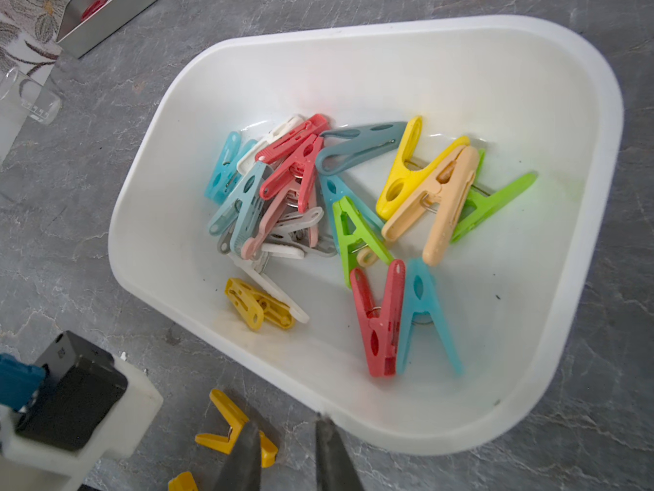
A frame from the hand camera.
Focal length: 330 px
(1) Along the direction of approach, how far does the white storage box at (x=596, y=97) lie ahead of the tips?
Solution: approx. 2.3 inches
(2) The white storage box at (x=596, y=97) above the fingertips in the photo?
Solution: yes
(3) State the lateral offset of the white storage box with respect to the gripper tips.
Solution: right 4.1 inches
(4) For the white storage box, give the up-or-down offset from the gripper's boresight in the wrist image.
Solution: up 3.2 inches
